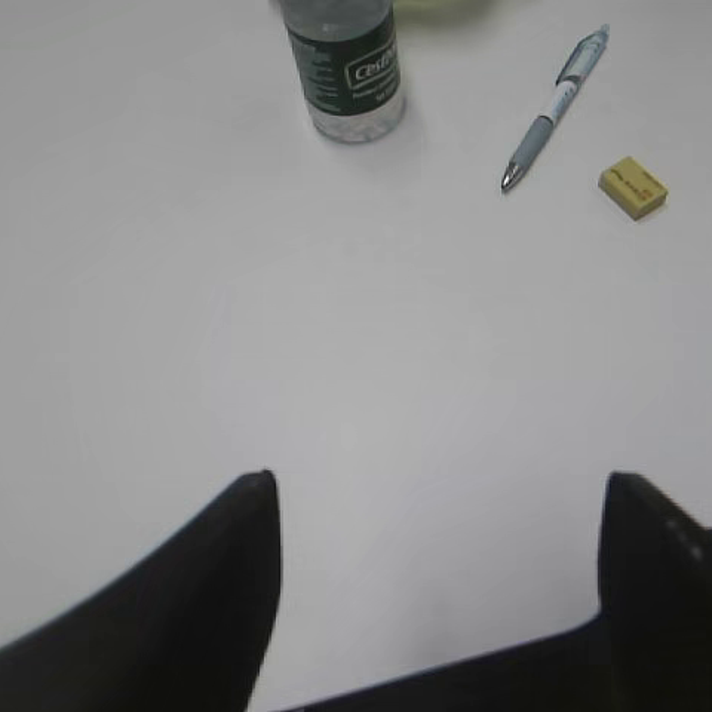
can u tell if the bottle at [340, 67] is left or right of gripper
With the gripper as reference, the bottle at [340, 67] sits to the left.
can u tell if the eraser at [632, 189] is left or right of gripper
With the gripper as reference, the eraser at [632, 189] sits to the right.
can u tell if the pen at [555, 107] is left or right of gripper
With the gripper as reference, the pen at [555, 107] sits to the right.
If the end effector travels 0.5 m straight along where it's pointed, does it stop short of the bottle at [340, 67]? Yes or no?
no
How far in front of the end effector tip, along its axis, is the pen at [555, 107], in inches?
The forward distance from the fingertips along the gripper's axis to the pen at [555, 107] is 13.9 in.
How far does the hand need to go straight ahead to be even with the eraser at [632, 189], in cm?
For the fingertips to be even with the eraser at [632, 189], the arm must advance 30.3 cm.
